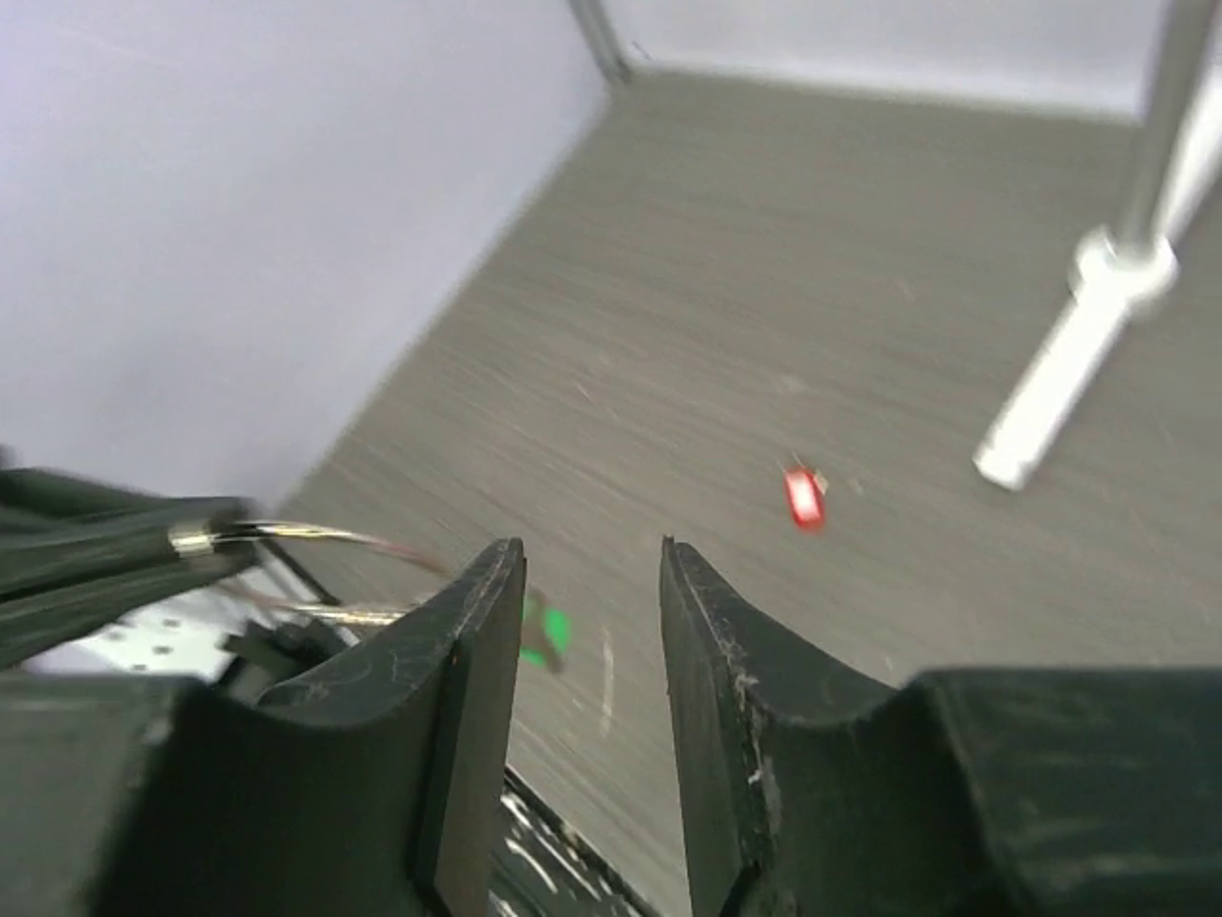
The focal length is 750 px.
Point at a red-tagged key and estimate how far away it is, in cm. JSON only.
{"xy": [804, 486], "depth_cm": 56.3}
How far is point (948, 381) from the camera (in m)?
0.561
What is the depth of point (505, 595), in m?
0.116
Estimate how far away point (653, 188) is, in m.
0.804
